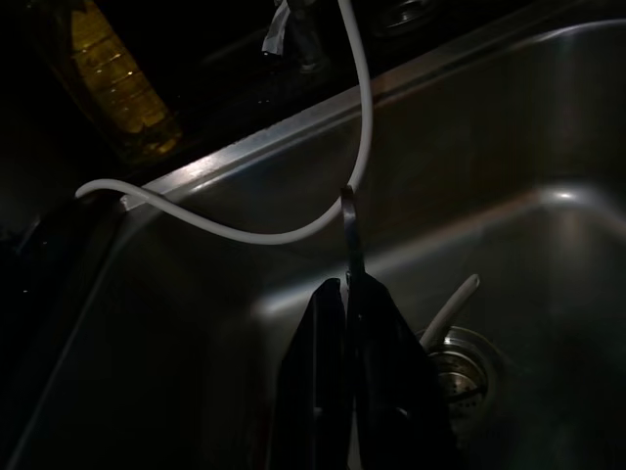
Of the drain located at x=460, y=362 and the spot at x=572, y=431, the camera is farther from the drain located at x=460, y=362.
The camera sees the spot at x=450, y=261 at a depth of 17 in.
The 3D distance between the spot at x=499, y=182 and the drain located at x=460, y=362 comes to 8 in.
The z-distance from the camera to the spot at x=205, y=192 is 16 in.
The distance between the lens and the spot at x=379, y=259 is 17 in.
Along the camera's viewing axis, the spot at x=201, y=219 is 15 in out.
